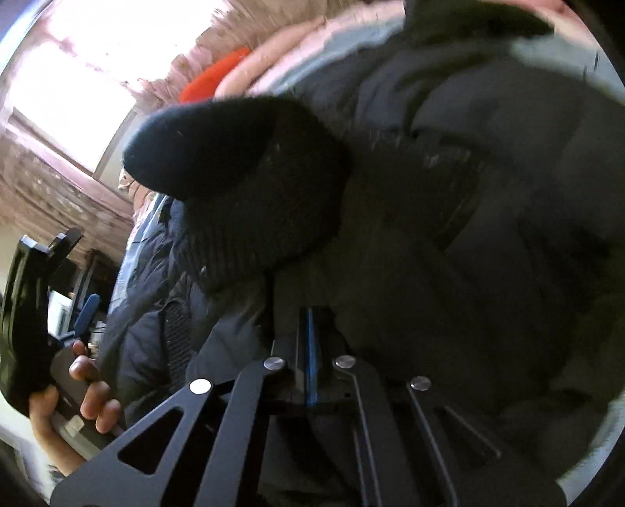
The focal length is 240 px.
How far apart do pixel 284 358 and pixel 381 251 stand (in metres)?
0.078

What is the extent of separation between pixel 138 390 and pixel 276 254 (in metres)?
0.275

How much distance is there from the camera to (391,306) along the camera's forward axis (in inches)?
4.30

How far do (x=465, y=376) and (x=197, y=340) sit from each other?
0.213 metres

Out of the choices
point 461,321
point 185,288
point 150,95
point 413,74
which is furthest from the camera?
point 150,95

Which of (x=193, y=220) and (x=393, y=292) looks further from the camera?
(x=193, y=220)

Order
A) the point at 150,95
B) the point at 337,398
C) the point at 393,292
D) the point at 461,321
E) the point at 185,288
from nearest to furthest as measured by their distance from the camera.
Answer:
the point at 337,398 → the point at 461,321 → the point at 393,292 → the point at 185,288 → the point at 150,95

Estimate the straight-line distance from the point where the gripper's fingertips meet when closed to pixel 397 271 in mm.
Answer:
54

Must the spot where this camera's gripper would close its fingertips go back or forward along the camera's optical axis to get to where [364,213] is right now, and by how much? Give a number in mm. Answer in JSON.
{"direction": "forward", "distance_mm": 22}

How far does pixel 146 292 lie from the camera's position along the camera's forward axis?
1.056 feet

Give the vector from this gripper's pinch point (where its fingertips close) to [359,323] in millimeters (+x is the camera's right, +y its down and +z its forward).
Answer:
(23, -3, -17)

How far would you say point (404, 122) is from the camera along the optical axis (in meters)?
0.140

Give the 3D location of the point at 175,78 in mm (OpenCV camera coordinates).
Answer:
(-774, -1025, 938)

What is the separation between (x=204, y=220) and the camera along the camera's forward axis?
0.528ft

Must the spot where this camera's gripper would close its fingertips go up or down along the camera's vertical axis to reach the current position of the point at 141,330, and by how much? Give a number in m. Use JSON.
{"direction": "down", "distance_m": 0.072}

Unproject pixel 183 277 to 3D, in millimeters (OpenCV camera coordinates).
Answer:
(-164, 29, 282)

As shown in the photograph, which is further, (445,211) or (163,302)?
(163,302)

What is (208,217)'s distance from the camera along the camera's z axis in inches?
6.31

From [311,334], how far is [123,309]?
1.480ft

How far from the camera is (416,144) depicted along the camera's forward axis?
0.133 m

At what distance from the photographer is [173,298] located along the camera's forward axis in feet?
0.886

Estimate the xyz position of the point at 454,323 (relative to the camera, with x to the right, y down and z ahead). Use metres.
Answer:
(0.066, 0.031, 0.091)

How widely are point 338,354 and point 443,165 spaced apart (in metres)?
0.114

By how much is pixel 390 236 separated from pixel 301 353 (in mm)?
82

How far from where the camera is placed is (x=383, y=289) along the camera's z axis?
0.116 metres

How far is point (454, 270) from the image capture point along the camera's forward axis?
101 mm

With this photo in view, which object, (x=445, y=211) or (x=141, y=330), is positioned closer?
(x=445, y=211)
